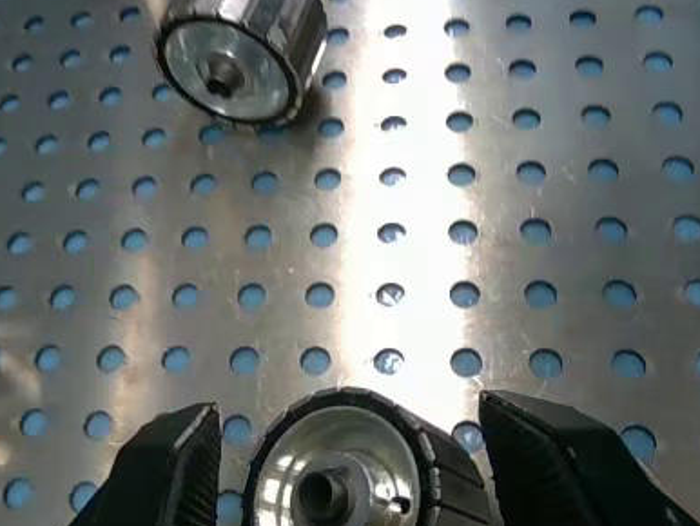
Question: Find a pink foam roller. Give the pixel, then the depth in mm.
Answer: I can't spot any pink foam roller.

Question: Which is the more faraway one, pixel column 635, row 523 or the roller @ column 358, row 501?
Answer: the roller @ column 358, row 501

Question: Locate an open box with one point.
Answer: I'd need a view that shows the open box, and this one doesn't.

